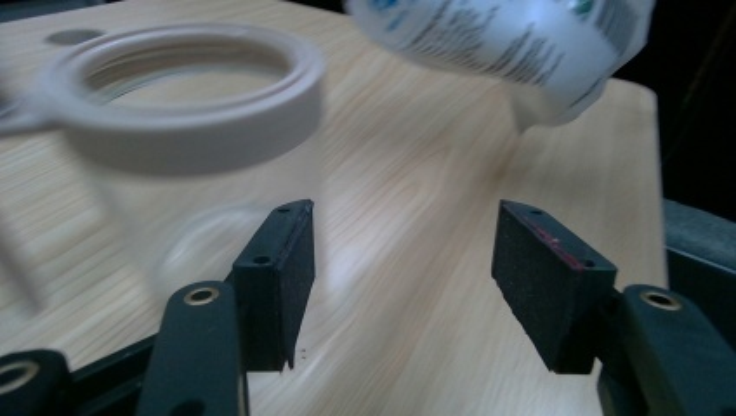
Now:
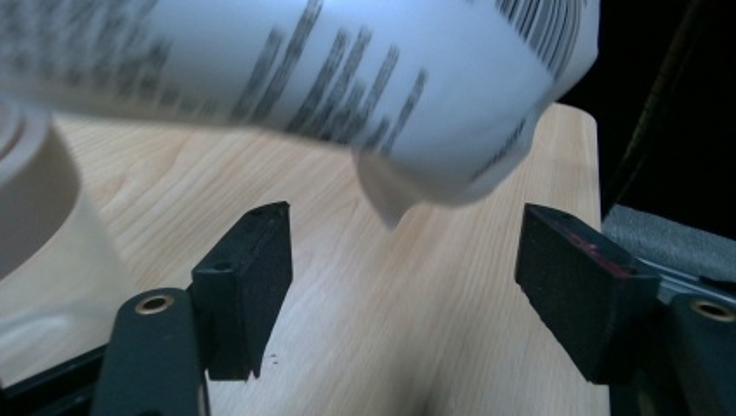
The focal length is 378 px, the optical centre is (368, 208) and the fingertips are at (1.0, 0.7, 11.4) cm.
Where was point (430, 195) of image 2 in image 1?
[546, 114]
